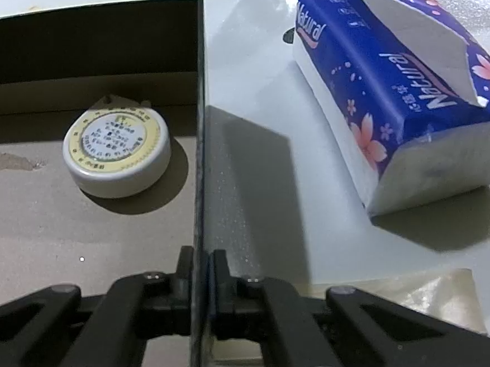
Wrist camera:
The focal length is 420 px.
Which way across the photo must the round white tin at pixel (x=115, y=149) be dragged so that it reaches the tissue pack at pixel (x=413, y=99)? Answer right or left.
right
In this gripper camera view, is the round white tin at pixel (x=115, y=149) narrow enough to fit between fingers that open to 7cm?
Yes.
